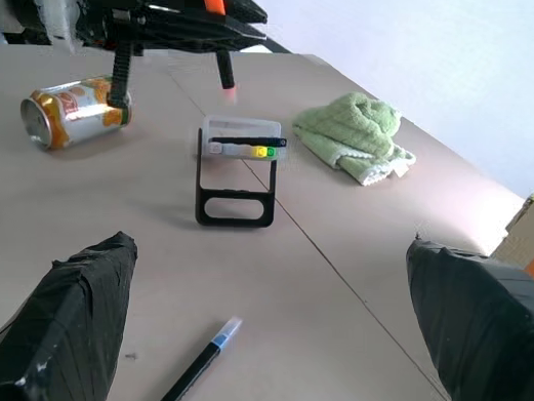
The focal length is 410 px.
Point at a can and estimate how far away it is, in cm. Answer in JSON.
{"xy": [64, 115], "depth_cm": 40.6}
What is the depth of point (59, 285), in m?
0.07
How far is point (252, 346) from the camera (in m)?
0.30
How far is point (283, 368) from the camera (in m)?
0.29
